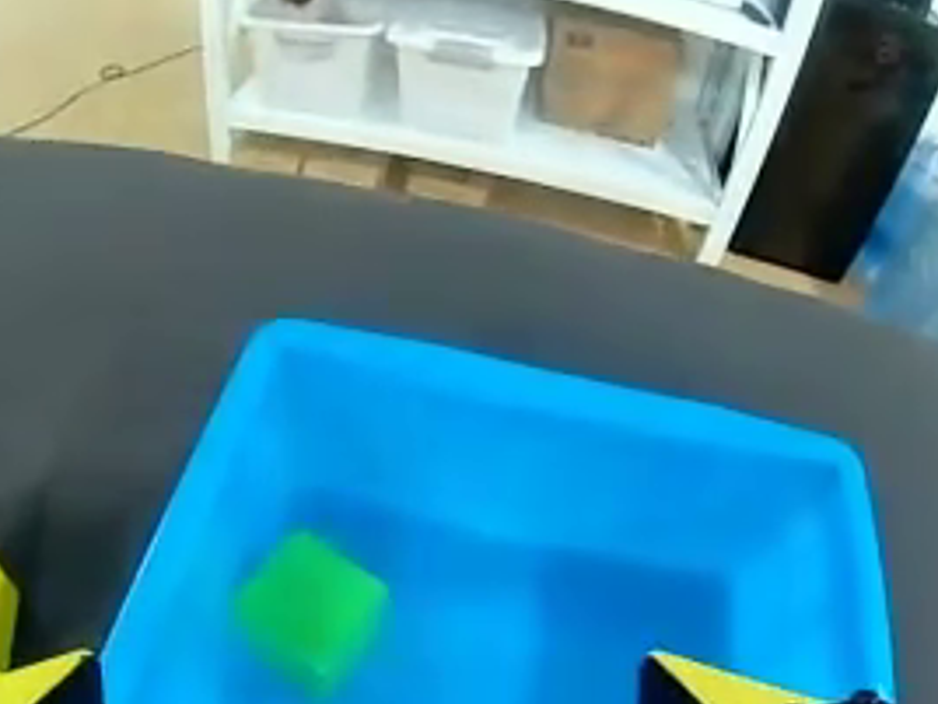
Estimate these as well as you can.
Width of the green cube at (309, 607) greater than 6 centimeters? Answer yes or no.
no
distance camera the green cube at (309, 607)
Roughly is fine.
I'd estimate 18 centimeters.
